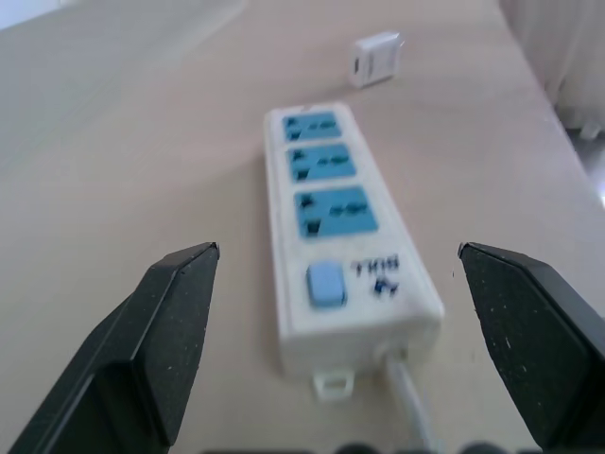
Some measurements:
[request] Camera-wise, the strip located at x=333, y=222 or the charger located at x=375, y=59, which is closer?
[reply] The strip
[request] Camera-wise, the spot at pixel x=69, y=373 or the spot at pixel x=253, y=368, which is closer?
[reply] The spot at pixel x=69, y=373
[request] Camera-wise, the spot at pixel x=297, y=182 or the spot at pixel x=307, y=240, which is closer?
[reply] The spot at pixel x=307, y=240
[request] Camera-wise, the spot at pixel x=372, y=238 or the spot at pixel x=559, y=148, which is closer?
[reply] The spot at pixel x=372, y=238
